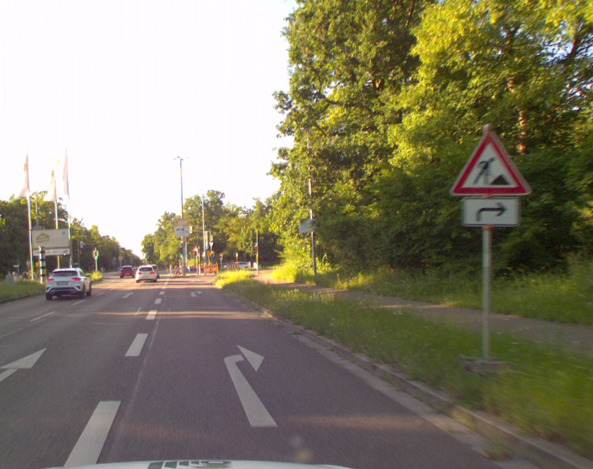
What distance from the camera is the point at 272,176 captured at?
3659 cm

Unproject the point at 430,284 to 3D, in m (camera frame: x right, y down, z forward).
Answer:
(4.21, 1.68, 18.53)

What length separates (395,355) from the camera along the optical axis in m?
7.44

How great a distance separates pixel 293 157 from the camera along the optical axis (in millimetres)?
33810

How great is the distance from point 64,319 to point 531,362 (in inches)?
494

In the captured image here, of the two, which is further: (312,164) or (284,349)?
(312,164)

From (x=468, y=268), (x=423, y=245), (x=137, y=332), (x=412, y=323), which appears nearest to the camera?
(x=412, y=323)

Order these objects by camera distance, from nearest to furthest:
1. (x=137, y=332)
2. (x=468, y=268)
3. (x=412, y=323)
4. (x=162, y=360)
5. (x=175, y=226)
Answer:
(x=162, y=360) < (x=412, y=323) < (x=137, y=332) < (x=468, y=268) < (x=175, y=226)

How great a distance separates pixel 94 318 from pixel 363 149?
1799 cm

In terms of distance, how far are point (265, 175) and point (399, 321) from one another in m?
27.6

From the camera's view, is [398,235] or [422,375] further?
[398,235]

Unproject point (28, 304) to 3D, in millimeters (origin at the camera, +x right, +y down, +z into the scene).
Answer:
(-11439, 2927, 19806)

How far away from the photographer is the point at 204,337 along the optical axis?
1087 cm

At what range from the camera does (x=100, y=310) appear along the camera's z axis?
55.4 ft

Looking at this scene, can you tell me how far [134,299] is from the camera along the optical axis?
22405mm

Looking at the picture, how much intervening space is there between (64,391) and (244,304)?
537 inches

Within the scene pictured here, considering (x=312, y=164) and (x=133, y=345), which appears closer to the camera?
(x=133, y=345)

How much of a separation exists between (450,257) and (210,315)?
862 centimetres

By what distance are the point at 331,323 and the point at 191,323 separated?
4729 mm

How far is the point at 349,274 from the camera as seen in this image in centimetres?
2625

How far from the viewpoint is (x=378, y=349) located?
761 centimetres

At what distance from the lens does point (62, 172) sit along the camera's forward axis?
39.5 meters

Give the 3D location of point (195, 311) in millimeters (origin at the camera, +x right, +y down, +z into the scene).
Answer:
(-3470, 2527, 16725)
